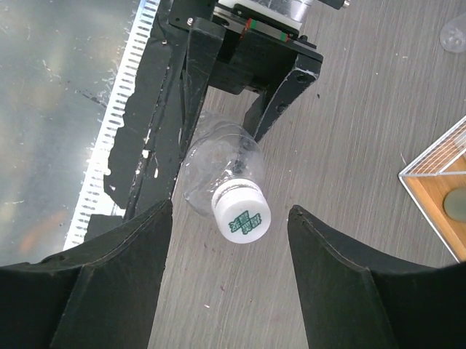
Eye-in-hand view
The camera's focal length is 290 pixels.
Which one is more distant from the lens: the bottle at pixel (453, 30) or the white cap?
A. the bottle
B. the white cap
A
Any idea how wide the white cap is?
A. 0.028 meters
B. 0.046 meters
A
Any idea how far the white cap at pixel (240, 207) is from the bottle at pixel (453, 30)?
A. 0.097 meters
B. 0.605 meters
C. 0.179 meters
D. 0.329 meters
B
